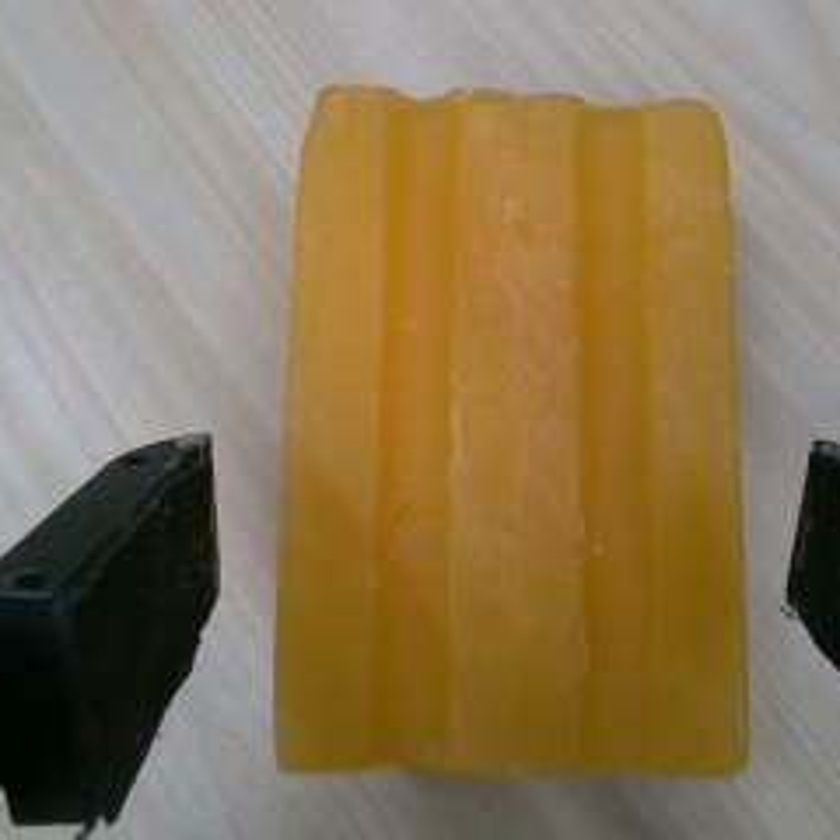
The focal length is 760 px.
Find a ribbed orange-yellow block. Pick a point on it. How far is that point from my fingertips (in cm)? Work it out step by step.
Where the fingertips would meet: at (488, 478), depth ≈ 11.2 cm
Ribbed orange-yellow block: at (509, 607), depth ≈ 11.3 cm
Forward = object depth − fingertip depth = 11.3 − 11.2 = 0.1 cm
Right of the fingertips ≈ 0.3 cm
Down from the fingertips ≈ 1.9 cm
Distance = √(forward² + right² + down²) = √(0.1² + 0.3² + 1.9²) = 1.9 cm
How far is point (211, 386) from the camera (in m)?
0.146
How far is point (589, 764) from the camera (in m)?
0.113
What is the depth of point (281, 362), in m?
0.146
